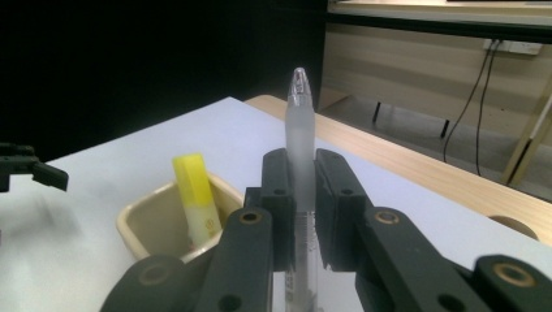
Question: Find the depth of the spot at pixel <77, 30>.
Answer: roughly 69.0 cm

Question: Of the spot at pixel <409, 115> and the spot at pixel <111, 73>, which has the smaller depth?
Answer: the spot at pixel <111, 73>

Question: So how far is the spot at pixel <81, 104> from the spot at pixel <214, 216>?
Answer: roughly 72.1 cm

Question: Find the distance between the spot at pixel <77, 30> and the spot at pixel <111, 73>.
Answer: roughly 12.0 cm

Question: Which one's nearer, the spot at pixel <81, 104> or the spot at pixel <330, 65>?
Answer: the spot at pixel <81, 104>

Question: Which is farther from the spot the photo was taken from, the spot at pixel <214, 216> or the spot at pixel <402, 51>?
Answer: the spot at pixel <402, 51>

